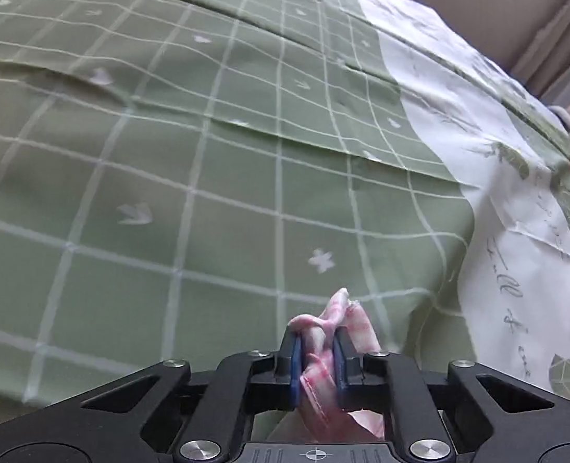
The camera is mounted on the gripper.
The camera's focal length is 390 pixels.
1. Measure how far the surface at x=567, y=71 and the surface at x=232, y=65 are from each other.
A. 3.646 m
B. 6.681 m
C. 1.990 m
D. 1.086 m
C. 1.990 m
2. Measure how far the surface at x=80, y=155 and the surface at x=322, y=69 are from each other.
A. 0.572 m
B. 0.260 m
B. 0.260 m
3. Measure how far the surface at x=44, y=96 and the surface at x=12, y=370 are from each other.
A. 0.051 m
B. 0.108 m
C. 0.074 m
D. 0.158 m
D. 0.158 m
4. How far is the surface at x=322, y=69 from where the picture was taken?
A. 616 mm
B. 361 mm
B. 361 mm
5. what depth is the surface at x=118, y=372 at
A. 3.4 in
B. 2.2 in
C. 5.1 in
C. 5.1 in
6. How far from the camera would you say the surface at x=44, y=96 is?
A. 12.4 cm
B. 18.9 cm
B. 18.9 cm
